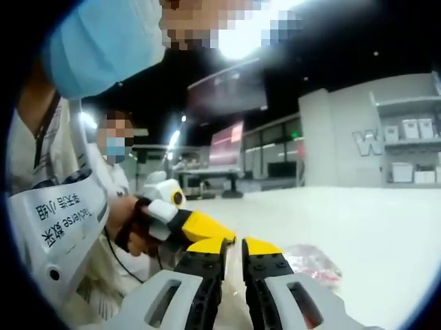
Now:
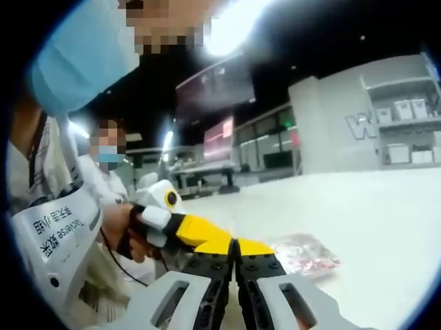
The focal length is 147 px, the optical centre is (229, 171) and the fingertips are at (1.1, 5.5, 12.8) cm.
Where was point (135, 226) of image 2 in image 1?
[139, 218]
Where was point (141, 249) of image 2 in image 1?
[140, 243]
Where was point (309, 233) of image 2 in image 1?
[313, 244]
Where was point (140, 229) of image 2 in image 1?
[144, 222]
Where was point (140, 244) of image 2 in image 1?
[140, 237]
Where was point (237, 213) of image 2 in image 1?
[240, 218]
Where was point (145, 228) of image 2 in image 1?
[149, 221]
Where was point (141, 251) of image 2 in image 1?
[140, 245]
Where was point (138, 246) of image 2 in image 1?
[138, 239]
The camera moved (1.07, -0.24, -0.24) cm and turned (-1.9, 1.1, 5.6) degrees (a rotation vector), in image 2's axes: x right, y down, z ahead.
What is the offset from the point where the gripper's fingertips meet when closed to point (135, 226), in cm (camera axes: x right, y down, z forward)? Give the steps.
In image 1: (139, 218)
Lens distortion: too large to triangulate
Estimated depth ≈ 13.9 cm
Right of the camera ≈ -11.2 cm
Down from the camera ≈ 6.6 cm
Offset = (right, down, depth) − fingertips = (-11.2, 6.6, 13.9) − (1.1, 5.5, 12.8) = (-12.3, 1.1, 1.1) cm
Is that point where the fingertips would close? no
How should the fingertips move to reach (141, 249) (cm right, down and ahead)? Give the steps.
In image 1: (140, 243)
Lens distortion: too large to triangulate
Estimated depth ≈ 13.9 cm
Right of the camera ≈ -10.9 cm
Down from the camera ≈ 9.8 cm
Offset = (right, down, depth) − fingertips = (-10.9, 9.8, 13.9) − (1.1, 5.5, 12.8) = (-12.0, 4.3, 1.1) cm
Is that point where the fingertips would close? no
